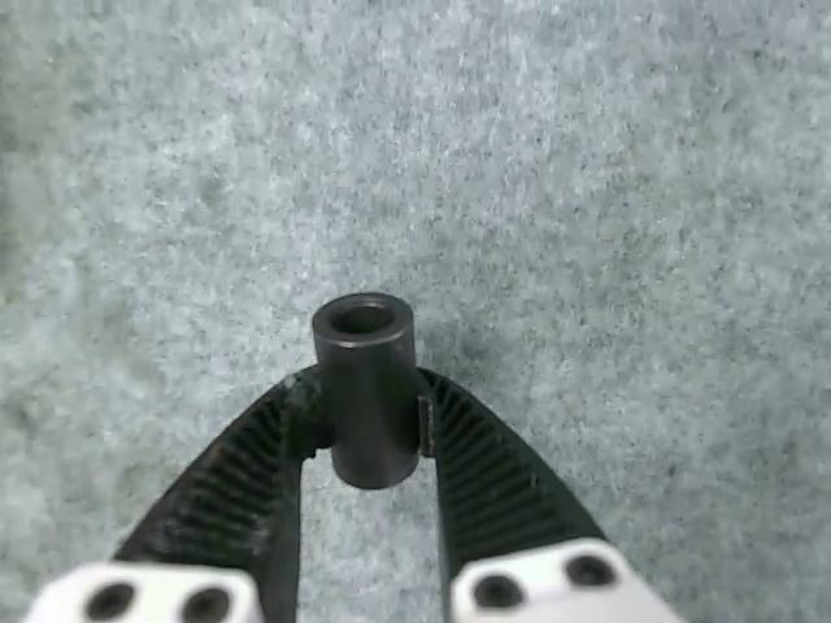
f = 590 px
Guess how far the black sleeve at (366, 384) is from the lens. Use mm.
about 110 mm
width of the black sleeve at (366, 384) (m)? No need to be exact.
about 0.02 m
